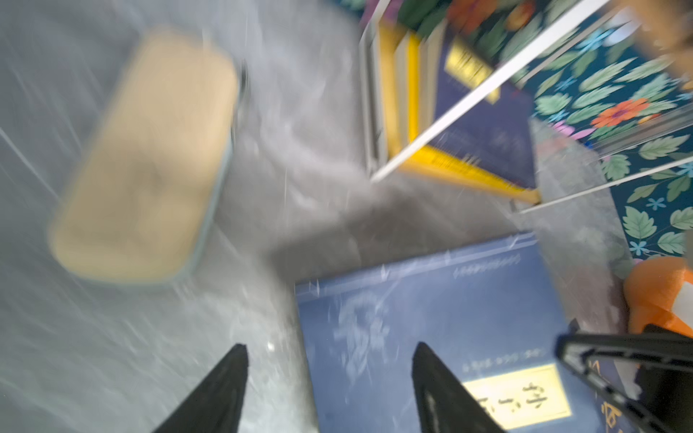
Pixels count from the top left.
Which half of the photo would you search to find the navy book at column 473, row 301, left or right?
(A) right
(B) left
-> (A)
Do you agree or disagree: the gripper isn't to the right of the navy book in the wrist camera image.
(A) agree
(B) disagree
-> (A)
